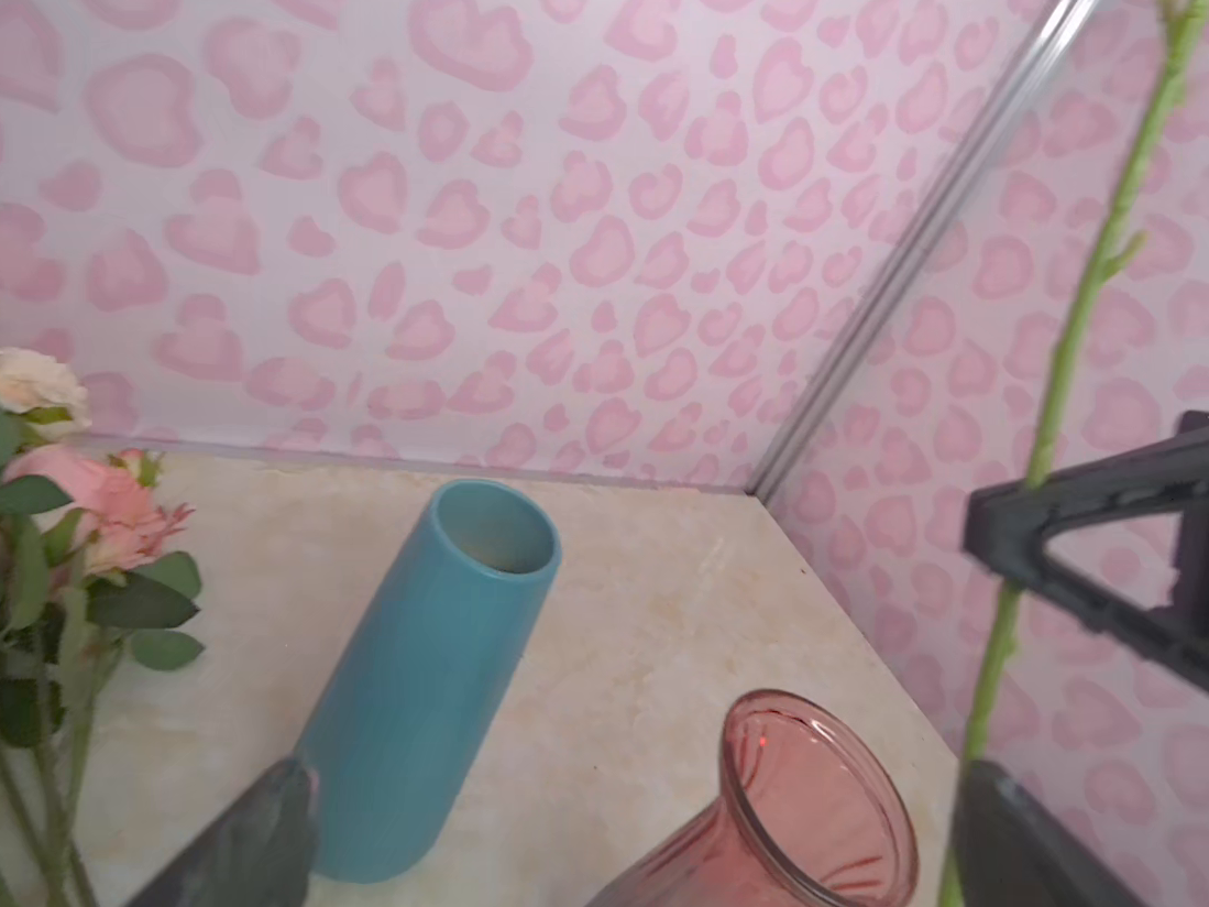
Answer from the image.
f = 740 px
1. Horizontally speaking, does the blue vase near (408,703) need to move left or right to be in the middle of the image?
right
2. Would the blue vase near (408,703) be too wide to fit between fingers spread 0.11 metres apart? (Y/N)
N
